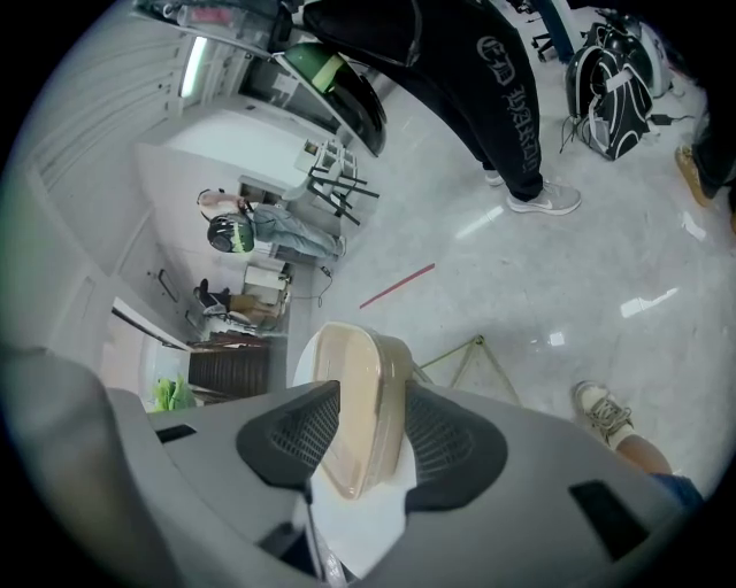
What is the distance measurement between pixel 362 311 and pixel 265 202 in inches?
73.53

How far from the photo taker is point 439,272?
0.916 meters

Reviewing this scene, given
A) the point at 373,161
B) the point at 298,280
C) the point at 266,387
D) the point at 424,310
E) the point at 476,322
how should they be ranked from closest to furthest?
the point at 476,322 → the point at 424,310 → the point at 373,161 → the point at 298,280 → the point at 266,387

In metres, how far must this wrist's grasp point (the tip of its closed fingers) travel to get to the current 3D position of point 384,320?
1.095

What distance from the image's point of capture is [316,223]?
2.022 metres

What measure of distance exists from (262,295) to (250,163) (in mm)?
2476

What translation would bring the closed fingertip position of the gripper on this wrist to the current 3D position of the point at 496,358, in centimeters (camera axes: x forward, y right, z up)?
(48.0, 49.5, -19.7)

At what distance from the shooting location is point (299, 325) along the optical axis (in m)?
2.305

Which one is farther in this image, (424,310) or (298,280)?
(298,280)

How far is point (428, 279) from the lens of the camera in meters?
0.970

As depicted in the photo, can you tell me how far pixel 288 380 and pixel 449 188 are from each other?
253.0 centimetres

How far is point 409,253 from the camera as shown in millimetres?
1136

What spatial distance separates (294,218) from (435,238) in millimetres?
1408

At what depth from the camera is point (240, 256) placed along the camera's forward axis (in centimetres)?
281.2

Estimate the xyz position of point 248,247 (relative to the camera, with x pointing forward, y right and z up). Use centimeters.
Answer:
(131.0, -108.9, 42.6)

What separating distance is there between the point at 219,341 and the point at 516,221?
4793 millimetres

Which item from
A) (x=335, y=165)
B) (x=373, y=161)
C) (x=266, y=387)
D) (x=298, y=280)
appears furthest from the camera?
(x=266, y=387)

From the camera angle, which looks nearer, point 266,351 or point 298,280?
point 298,280

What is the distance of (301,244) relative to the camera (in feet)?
5.902

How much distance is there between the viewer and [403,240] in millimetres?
1215

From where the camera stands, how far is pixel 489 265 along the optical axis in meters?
0.691

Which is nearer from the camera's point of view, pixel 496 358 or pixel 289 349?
pixel 496 358

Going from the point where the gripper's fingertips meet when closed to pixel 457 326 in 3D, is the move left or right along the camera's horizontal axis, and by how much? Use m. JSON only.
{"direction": "right", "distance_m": 0.400}

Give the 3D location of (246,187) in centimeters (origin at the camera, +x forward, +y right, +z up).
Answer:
(160.4, -150.5, 129.0)

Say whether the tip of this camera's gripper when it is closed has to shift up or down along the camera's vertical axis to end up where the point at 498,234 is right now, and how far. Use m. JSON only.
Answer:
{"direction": "up", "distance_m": 0.333}

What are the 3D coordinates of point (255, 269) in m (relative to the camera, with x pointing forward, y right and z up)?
(2.703, -2.058, 0.470)

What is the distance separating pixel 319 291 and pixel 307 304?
0.338 m
